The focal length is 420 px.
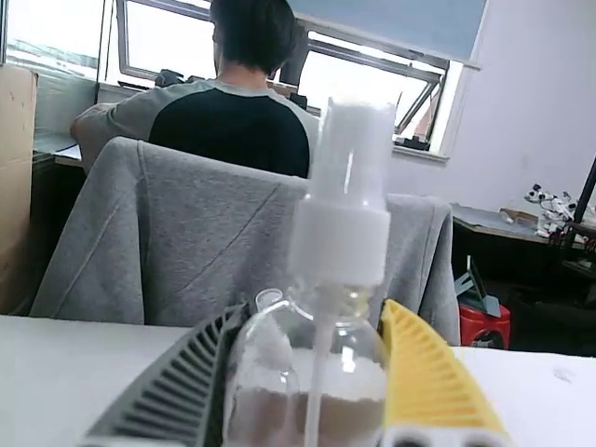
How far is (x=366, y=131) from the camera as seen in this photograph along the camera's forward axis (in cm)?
9.0

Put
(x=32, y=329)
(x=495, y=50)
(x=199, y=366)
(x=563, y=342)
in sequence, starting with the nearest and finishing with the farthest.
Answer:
(x=199, y=366), (x=32, y=329), (x=563, y=342), (x=495, y=50)

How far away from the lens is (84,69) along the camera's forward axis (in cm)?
169.1

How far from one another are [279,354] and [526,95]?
2503 mm

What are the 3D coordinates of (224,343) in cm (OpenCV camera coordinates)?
(-1.8, 2.9, 10.2)

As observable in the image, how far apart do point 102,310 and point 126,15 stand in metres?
1.859

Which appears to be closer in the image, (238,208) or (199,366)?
(199,366)

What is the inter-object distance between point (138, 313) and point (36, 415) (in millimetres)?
170

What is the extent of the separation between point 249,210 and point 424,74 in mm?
1968

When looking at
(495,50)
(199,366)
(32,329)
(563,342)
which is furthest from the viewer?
(495,50)

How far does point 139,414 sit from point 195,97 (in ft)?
2.418

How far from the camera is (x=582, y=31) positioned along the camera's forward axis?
212.8 cm

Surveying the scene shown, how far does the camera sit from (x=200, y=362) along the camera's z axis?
0.094 metres

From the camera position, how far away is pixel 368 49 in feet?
6.842

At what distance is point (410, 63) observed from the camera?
2130 mm

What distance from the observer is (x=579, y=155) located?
2294mm

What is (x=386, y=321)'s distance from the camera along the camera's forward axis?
0.364ft

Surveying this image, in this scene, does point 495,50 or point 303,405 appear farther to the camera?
point 495,50

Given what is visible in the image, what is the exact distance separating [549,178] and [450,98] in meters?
0.728

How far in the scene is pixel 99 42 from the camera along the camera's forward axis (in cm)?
180.5

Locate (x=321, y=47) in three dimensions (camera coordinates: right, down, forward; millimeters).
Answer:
(106, -862, 2055)

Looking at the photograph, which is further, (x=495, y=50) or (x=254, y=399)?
(x=495, y=50)

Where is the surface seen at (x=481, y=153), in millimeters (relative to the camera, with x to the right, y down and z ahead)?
(972, -382, 2254)
